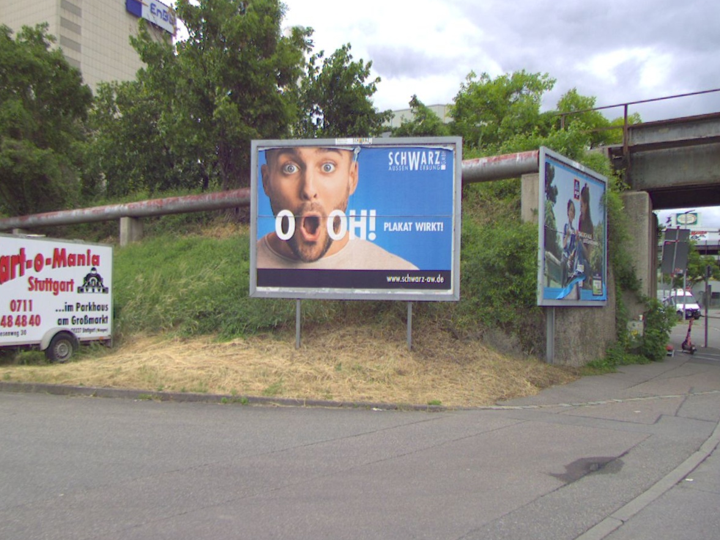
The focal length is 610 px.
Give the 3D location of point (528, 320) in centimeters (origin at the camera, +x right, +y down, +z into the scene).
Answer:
(320, 96, 1223)

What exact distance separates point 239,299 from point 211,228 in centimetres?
791

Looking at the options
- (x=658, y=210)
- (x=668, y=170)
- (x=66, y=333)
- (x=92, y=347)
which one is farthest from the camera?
(x=658, y=210)

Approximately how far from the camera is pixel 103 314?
38.8 ft

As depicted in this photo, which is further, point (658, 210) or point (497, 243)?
point (658, 210)

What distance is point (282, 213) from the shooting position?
36.8 feet

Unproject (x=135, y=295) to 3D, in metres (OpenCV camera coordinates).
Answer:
(-5.37, 0.56, 13.99)

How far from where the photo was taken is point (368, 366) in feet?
32.5

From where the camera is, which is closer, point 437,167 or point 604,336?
point 437,167

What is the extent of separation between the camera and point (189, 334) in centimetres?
1194

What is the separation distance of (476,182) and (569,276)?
4.65 m

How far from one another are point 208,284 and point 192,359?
3.30m

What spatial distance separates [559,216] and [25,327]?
33.8 ft

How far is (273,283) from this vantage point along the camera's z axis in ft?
36.7

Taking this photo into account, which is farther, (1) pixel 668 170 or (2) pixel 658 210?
(2) pixel 658 210

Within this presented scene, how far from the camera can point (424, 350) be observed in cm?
1117

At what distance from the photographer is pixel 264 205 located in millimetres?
11202

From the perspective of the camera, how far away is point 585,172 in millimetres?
13476

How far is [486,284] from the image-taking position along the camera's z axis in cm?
1207

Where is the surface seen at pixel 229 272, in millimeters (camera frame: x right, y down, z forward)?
(-2879, 47, 13177)

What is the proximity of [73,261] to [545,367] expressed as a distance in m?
9.08

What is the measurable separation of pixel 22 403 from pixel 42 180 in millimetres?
20560

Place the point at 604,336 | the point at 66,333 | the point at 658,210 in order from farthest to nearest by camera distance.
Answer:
the point at 658,210 > the point at 604,336 > the point at 66,333
